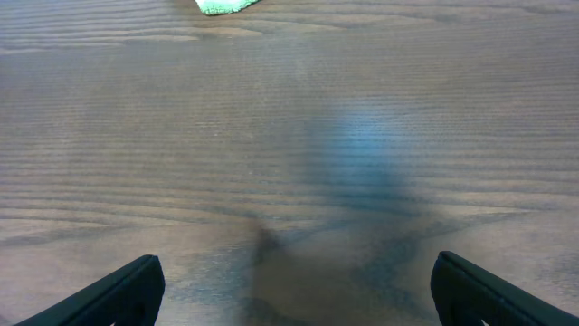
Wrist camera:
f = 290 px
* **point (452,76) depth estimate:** 23.2 centimetres
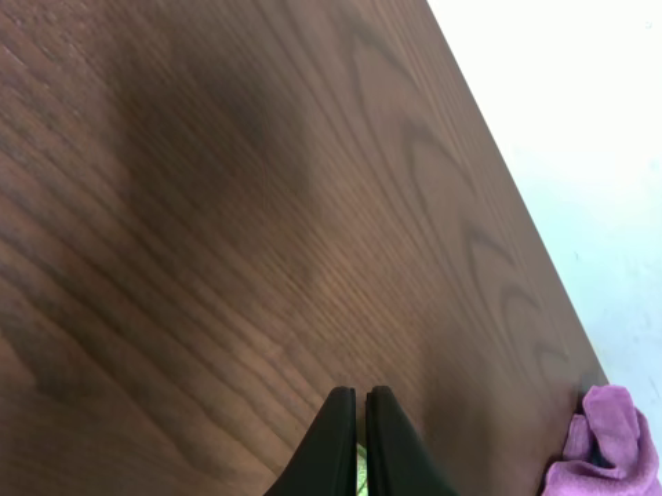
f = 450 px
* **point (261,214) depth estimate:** 23.9 centimetres
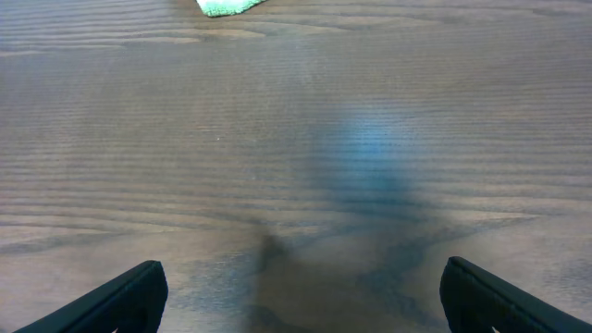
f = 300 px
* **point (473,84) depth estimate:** 23.0 centimetres
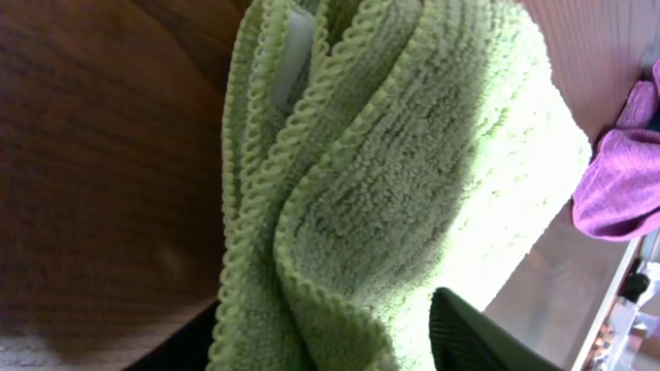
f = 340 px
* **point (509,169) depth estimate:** 9.8 centimetres
